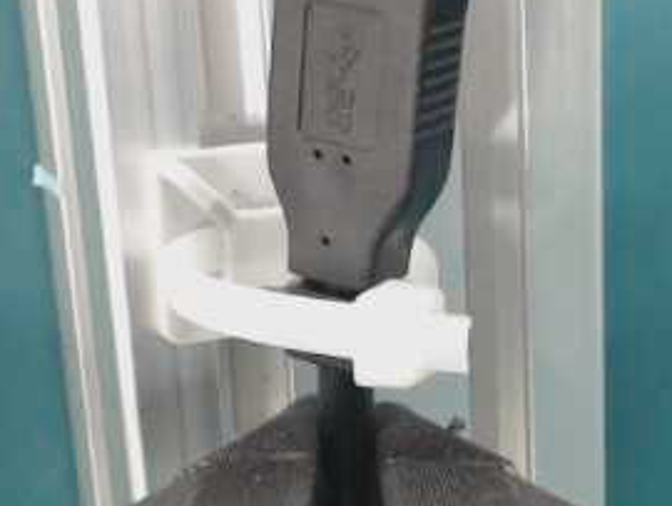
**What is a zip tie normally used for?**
Fastening or bundling things together

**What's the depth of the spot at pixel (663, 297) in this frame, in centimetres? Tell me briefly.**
Around 23.5 cm.

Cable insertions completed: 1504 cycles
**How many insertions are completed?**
1504 cycles

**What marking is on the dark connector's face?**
A USB-style symbol in a rectangular outline

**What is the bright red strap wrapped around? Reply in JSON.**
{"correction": "the strap is white, not red", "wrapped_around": "the dark cable connector"}

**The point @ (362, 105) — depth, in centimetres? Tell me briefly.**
It's roughly 14.7 cm from the lens.

